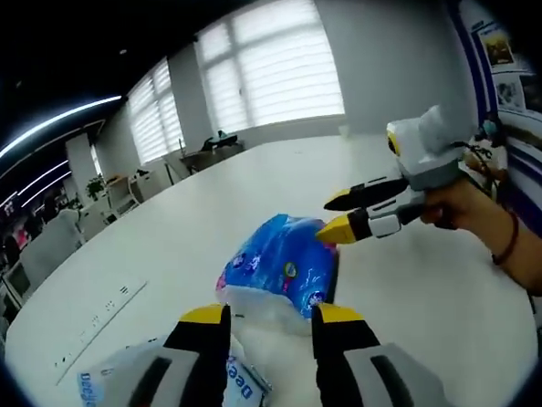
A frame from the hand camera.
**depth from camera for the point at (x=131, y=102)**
310.2 centimeters

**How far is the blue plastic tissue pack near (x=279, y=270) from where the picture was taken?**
16.4 centimeters

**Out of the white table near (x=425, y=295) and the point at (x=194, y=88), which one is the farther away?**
the point at (x=194, y=88)

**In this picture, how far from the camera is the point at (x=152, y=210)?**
62.4 centimeters

